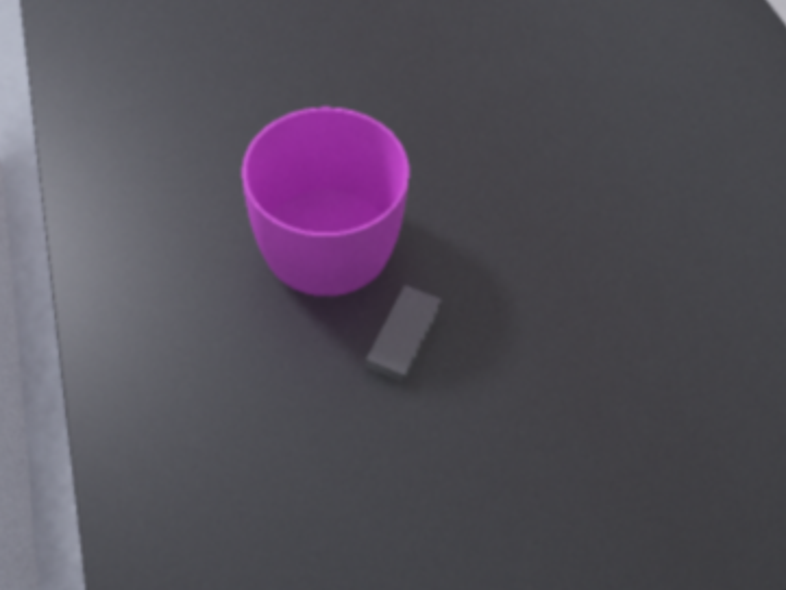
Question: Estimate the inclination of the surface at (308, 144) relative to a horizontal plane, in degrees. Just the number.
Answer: 87

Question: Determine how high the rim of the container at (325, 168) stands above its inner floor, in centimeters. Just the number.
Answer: 10.0

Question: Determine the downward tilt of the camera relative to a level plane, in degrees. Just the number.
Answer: 58

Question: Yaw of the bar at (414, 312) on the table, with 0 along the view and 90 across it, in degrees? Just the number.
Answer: 19

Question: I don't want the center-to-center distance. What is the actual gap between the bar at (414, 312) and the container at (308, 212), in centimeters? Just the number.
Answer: 2.7

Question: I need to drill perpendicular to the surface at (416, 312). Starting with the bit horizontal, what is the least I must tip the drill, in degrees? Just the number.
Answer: 89

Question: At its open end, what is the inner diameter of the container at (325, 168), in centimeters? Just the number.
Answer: 13.2

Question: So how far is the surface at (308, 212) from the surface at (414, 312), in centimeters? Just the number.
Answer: 14.9

